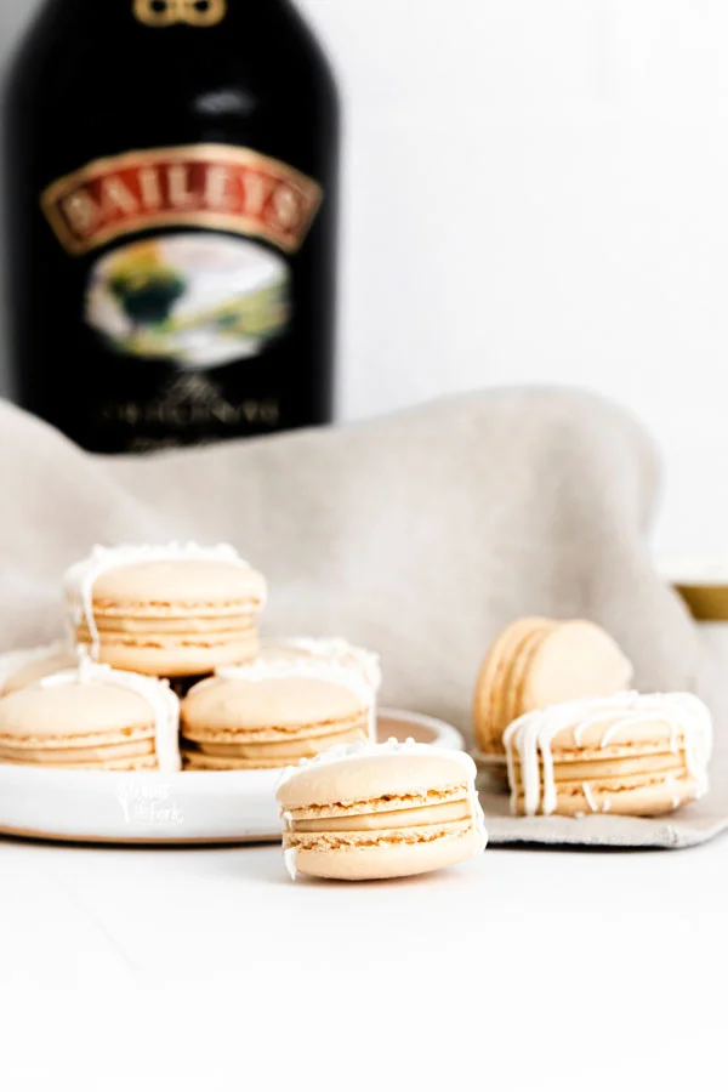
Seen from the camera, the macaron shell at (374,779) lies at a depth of 45.1 centimetres.
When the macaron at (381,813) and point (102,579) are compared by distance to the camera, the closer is the macaron at (381,813).
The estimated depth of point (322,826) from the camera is 45.4 centimetres.
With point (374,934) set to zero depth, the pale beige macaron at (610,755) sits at 8.1 centimetres.
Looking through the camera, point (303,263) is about 71.2 centimetres away.
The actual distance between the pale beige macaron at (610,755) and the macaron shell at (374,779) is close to 7.5 centimetres.
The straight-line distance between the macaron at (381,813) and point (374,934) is 3.4 centimetres.
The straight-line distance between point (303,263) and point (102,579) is 21.3 centimetres.
